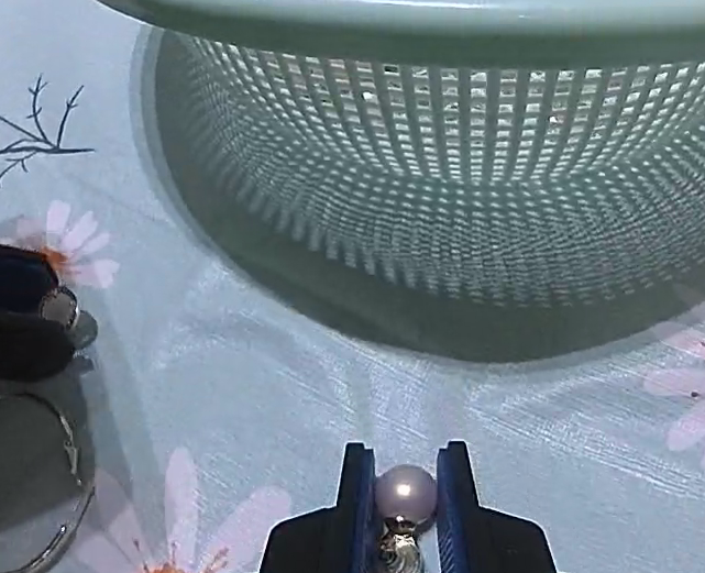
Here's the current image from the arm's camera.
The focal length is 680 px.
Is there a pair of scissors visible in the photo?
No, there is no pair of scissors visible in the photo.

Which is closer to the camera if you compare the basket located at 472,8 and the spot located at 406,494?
the basket

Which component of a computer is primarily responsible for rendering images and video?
The graphics processing unit (GPU)

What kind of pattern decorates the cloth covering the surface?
Pink flowers

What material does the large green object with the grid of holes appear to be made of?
Plastic

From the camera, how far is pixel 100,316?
about 0.157 meters

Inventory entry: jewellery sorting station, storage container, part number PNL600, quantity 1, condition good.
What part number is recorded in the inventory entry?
The part number recorded is PNL600.

